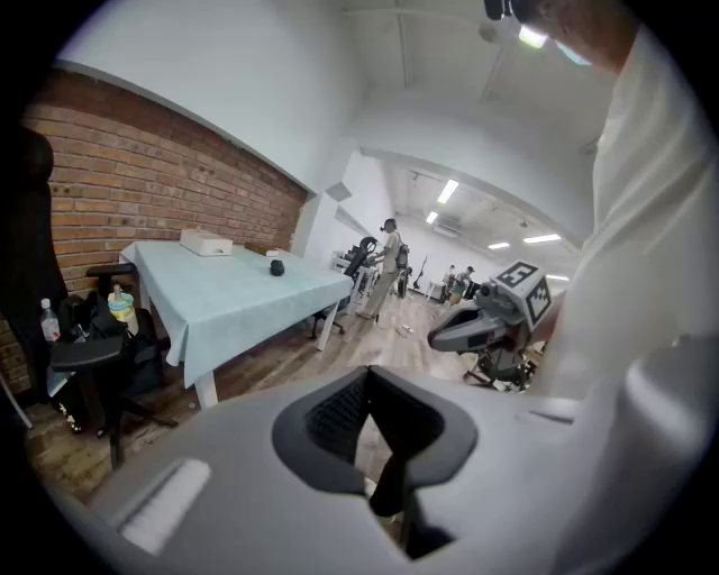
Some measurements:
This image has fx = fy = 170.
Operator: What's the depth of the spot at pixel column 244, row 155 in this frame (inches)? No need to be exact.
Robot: It's roughly 33 in from the lens.
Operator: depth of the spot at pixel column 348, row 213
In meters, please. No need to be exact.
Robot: Estimated at 2.57 m.
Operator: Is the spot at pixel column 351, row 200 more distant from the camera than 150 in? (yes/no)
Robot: no
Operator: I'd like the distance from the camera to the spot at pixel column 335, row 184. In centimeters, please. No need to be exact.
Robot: It's 160 cm away.
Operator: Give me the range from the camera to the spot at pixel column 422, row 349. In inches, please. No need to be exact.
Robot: 88 in or so.
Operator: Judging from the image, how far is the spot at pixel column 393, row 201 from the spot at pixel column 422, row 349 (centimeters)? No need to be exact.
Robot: Around 478 cm.
